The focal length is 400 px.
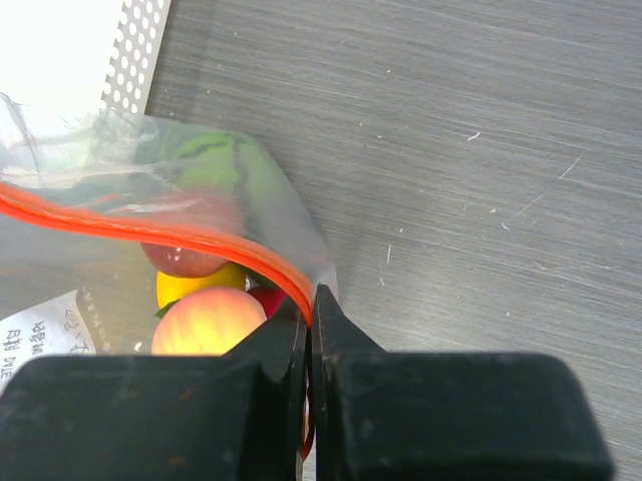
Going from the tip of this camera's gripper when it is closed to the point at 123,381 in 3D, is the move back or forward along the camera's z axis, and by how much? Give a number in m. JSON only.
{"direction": "back", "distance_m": 0.117}

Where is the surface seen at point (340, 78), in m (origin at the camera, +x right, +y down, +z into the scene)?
(0.024, -0.160, 0.377)

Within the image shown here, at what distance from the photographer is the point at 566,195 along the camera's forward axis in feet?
1.189

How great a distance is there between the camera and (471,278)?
1.197ft

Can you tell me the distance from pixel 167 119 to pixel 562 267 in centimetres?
40.1

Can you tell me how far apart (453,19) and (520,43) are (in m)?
0.066

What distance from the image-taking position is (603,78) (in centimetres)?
36.4

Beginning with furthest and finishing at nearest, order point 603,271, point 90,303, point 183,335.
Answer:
1. point 90,303
2. point 603,271
3. point 183,335

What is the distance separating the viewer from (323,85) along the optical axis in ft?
1.240

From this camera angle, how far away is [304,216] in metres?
0.370

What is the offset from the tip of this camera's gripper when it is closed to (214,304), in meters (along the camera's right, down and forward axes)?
(-0.057, 0.016, 0.078)

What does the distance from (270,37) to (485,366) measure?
0.413m

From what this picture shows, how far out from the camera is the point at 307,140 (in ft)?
1.237

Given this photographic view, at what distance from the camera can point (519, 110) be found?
1.204 ft

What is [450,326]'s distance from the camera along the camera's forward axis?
0.364m

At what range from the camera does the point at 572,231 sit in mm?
361

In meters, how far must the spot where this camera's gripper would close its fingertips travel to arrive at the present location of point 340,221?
0.229

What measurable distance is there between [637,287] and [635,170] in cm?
10.7

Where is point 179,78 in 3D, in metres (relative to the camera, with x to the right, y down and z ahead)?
(-0.135, -0.164, 0.386)

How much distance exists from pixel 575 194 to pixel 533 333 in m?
0.134

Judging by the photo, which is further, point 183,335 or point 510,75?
point 510,75

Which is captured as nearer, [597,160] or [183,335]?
[183,335]

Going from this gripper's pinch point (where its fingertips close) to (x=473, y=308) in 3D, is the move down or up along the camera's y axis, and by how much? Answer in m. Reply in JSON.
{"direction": "down", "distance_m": 0.041}

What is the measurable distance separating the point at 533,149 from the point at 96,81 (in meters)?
0.381

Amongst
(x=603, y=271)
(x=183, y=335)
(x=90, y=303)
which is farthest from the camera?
(x=90, y=303)

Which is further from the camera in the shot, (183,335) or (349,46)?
(349,46)

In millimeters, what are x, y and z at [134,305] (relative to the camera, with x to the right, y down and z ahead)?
(-175, 58, 380)
